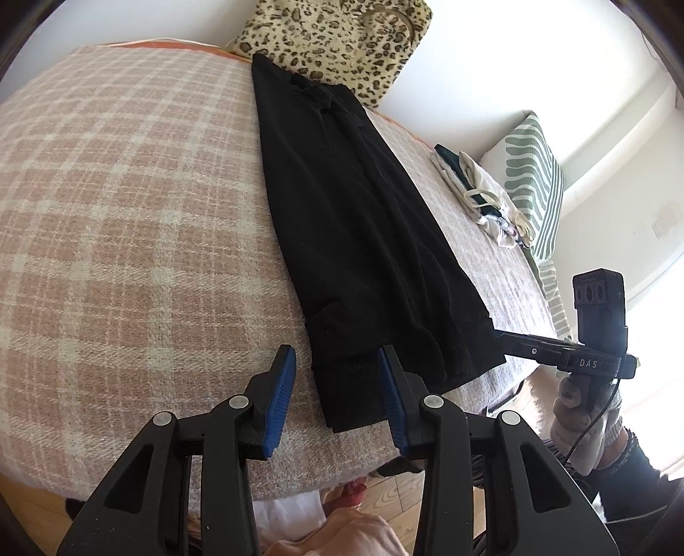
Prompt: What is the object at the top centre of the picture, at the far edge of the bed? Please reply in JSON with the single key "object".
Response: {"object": "leopard-print fabric item resembling a cushion or bag"}

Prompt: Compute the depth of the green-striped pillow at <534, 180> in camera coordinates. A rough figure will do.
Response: 0.68 meters.

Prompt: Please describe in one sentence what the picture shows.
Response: A black piece of clothing lies on a checked bed covering, with a gripper's jaws in the foreground and a gloved hand holding another gripping device at the right.

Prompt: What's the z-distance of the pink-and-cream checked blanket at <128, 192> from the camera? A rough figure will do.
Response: 0.12 meters.

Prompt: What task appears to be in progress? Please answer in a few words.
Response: Folding or arranging a garment

